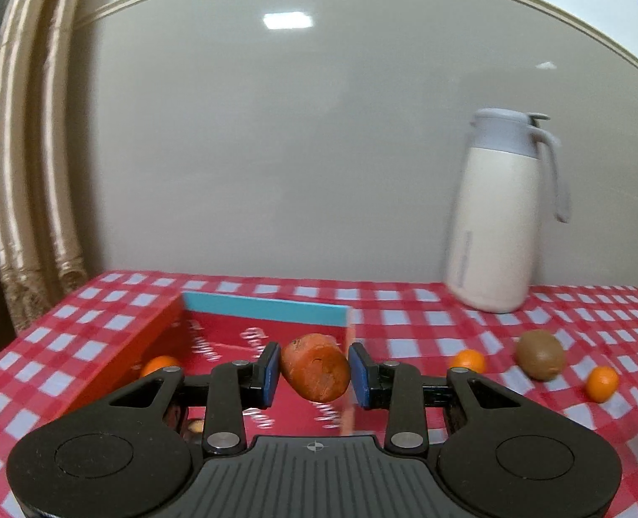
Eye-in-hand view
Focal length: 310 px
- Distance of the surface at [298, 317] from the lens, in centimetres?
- 27.3 centimetres
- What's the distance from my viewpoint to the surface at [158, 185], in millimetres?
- 470 millimetres
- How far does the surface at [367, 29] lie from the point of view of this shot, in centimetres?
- 37.2 centimetres
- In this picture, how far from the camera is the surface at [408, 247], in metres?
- 0.477 metres
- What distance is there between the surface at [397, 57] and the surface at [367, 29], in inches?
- 2.5 inches
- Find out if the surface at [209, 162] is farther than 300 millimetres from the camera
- yes
